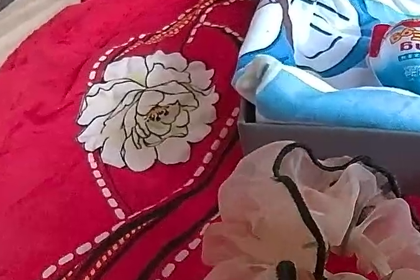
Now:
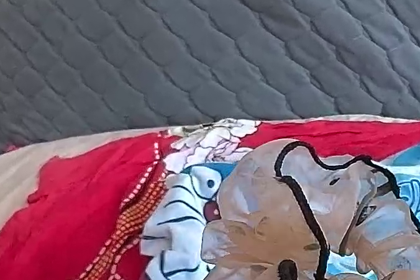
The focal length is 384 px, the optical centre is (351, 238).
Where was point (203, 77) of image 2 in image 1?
out of view
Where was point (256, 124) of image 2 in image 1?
out of view
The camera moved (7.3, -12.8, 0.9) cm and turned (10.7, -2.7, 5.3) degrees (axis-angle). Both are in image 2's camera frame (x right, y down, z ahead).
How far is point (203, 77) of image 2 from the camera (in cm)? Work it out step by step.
Match in image 1: out of view, so can't triangulate
Estimated depth ≈ 44.7 cm
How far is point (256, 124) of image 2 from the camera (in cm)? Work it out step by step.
Match in image 1: out of view, so can't triangulate
Estimated depth ≈ 42.4 cm
